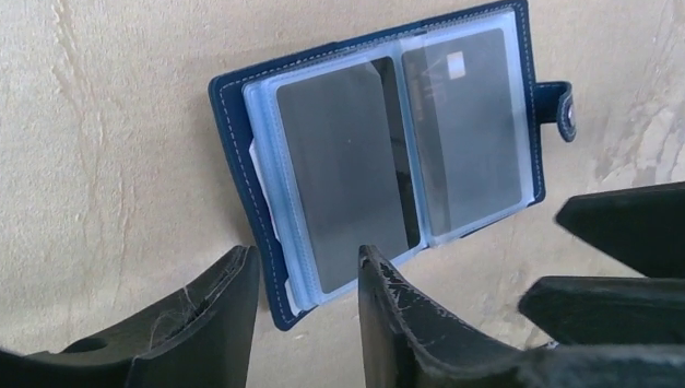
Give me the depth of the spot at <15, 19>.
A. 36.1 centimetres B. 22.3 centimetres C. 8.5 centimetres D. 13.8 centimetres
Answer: D.
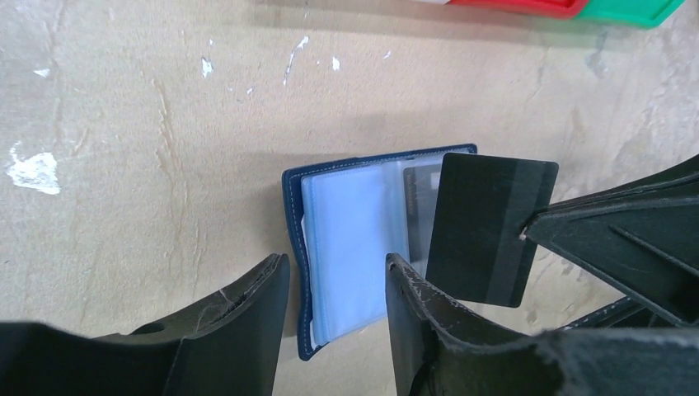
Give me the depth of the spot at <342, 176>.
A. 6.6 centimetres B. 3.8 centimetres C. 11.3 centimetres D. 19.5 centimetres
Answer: D.
